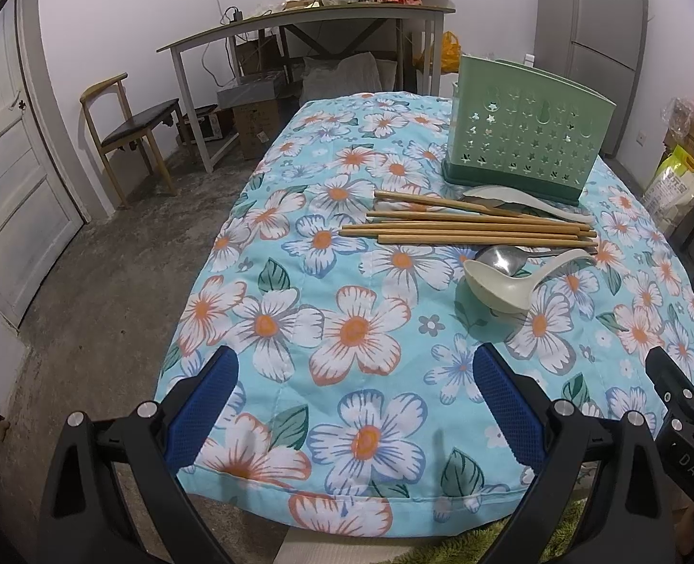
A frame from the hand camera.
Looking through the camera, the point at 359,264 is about 22 centimetres away.
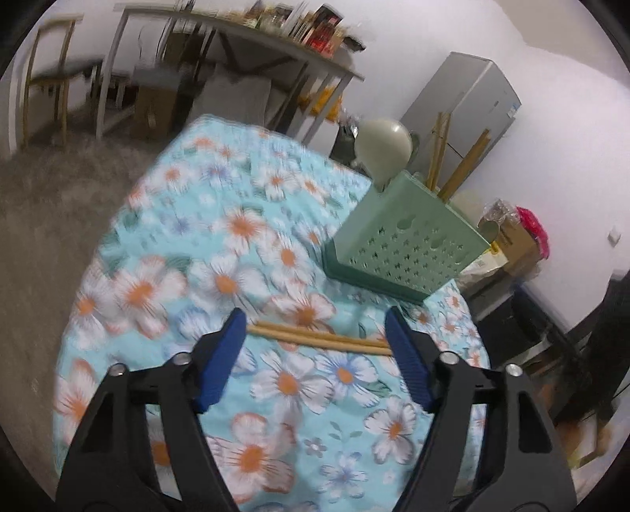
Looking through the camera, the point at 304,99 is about 159 centimetres away.
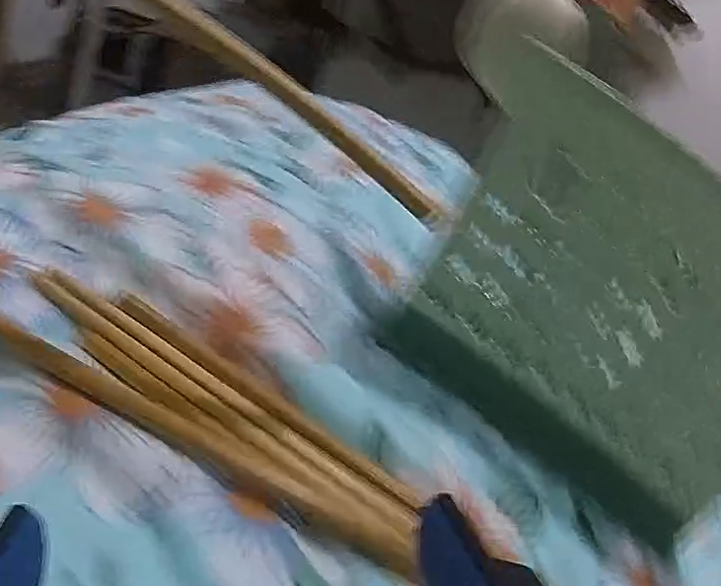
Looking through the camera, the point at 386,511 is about 18 centimetres away.
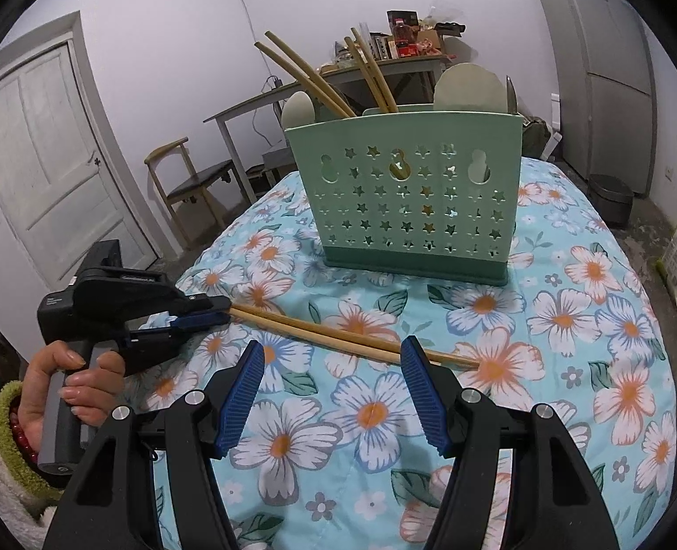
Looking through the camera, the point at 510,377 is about 14 centimetres away.
